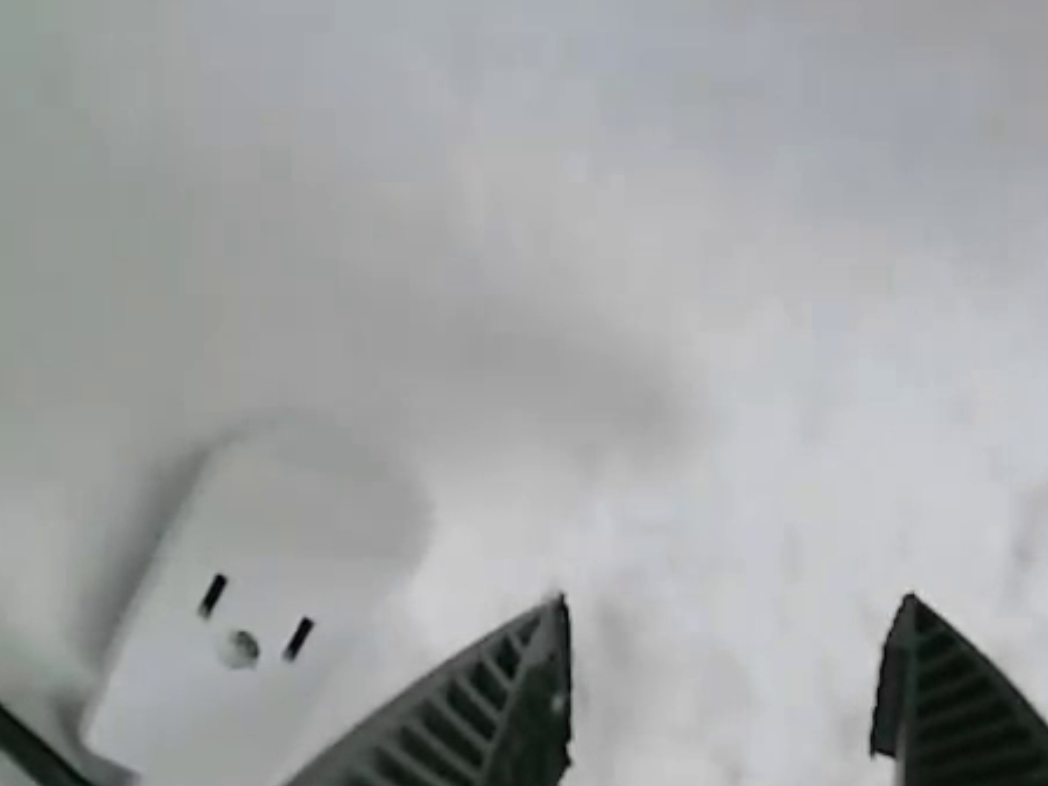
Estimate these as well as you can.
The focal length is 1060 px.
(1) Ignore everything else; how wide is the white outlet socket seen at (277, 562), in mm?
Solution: The white outlet socket seen at (277, 562): about 26 millimeters.
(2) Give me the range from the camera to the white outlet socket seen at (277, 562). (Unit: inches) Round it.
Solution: The camera is 5 inches from the white outlet socket seen at (277, 562).
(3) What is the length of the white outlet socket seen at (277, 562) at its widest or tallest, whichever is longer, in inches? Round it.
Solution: I'd guess 2 inches.
